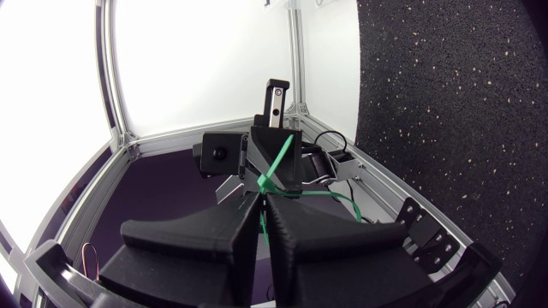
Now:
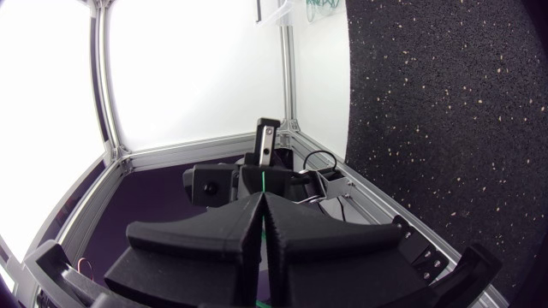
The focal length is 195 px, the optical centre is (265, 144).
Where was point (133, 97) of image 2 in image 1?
[139, 82]
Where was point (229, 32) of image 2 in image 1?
[236, 15]
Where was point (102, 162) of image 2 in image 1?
[109, 148]
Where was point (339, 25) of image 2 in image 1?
[348, 8]
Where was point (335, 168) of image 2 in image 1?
[345, 150]
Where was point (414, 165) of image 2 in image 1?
[425, 146]
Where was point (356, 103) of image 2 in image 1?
[366, 85]
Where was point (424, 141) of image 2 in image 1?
[435, 122]
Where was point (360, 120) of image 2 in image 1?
[371, 101]
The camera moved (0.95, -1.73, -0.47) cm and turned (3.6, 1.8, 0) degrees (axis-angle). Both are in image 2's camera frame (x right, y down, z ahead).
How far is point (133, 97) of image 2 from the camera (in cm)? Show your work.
Same point in image 1: (139, 82)
Lens distortion: too large to triangulate
Depth by eye ≈ 62.5 cm
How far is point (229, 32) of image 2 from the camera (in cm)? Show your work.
Same point in image 1: (236, 15)
Lens distortion: too large to triangulate
Depth by eye ≈ 64.6 cm
